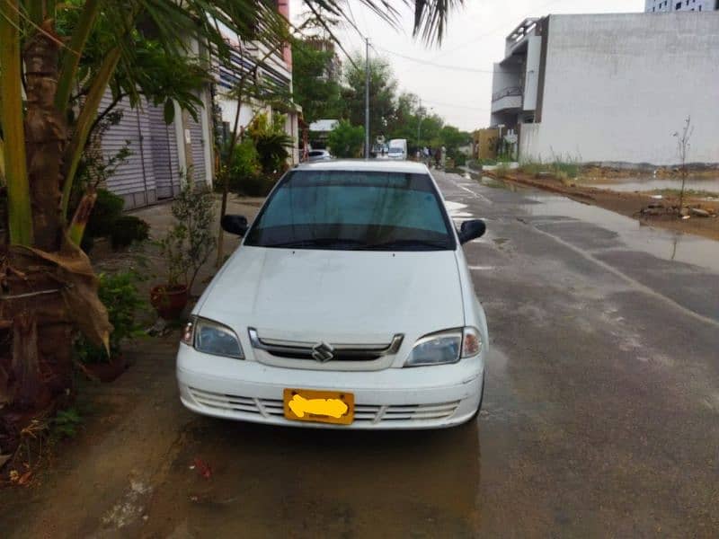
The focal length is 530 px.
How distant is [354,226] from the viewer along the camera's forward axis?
3.83 m

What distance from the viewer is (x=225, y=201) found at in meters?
5.91

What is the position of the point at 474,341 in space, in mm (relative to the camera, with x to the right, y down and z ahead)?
(601, 380, 2805)

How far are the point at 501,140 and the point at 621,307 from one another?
4226cm

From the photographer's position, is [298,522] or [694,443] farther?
[694,443]

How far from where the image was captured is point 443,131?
3127 inches

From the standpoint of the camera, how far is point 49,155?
270 centimetres

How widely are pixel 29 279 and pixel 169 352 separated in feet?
5.47

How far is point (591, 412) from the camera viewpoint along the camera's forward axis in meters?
3.47

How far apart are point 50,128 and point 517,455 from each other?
299 centimetres

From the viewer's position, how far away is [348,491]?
2650mm

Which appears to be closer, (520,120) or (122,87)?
(122,87)

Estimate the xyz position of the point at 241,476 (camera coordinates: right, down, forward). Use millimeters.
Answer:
(-612, 1072, 2768)

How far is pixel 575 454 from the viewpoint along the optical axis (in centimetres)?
300

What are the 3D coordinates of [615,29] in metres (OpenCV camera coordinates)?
(15.96, -15.01, 33.38)

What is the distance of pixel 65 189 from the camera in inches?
114

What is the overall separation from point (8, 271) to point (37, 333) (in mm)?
363

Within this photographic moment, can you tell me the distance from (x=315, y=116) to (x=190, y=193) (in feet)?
98.5

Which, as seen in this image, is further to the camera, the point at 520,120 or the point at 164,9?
the point at 520,120

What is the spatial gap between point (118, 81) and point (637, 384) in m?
4.38

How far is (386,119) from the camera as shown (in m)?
59.1

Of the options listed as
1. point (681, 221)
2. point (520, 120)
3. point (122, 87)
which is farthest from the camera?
point (520, 120)

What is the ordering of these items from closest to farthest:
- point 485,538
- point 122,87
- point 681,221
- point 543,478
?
point 485,538 < point 543,478 < point 122,87 < point 681,221
